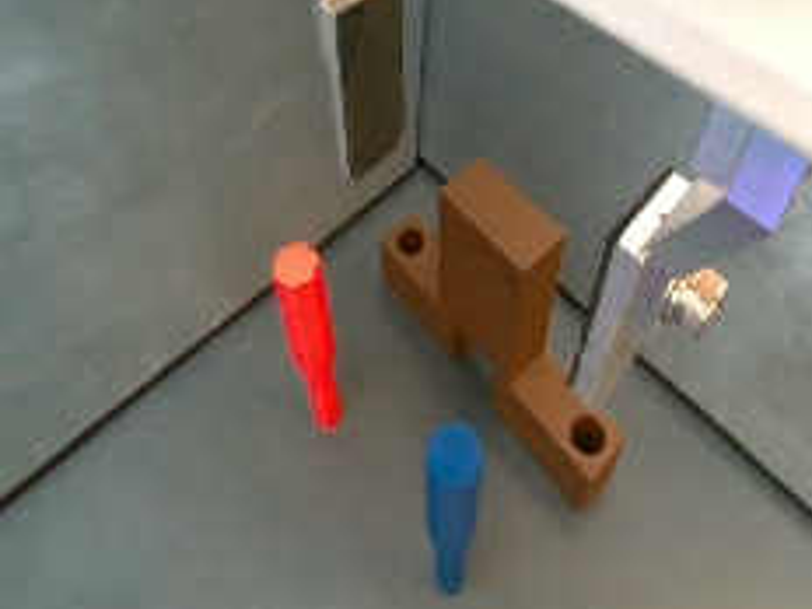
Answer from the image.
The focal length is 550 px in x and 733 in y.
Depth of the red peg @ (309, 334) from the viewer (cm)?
27.4 centimetres.
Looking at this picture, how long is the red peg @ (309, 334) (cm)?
Somewhere around 9.9 centimetres.
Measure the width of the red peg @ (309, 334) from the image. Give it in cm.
Close to 2.3 centimetres.
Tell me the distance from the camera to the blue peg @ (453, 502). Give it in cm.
21.4 centimetres.
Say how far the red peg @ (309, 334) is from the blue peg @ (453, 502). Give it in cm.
Best guess: 10.5 centimetres.
